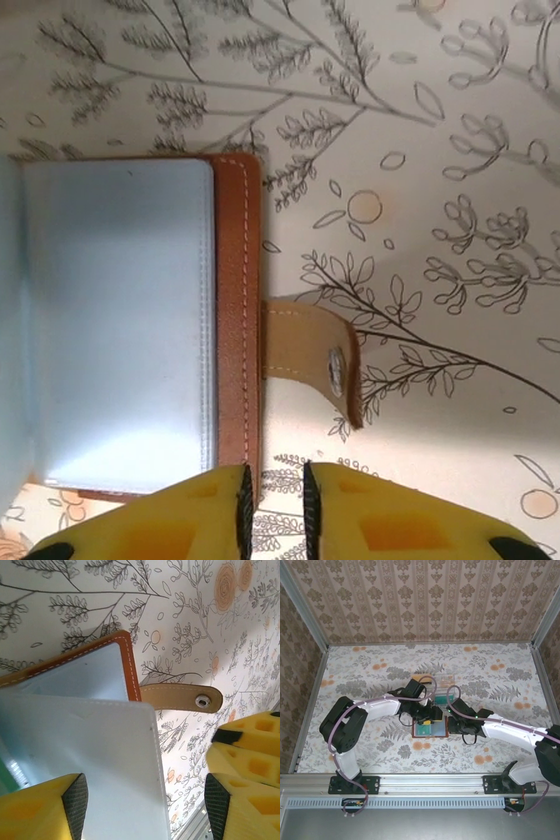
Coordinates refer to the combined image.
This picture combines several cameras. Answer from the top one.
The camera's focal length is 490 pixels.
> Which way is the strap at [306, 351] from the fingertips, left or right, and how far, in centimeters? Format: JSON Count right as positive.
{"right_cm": 1}
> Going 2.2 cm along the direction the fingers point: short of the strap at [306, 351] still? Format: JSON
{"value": true}
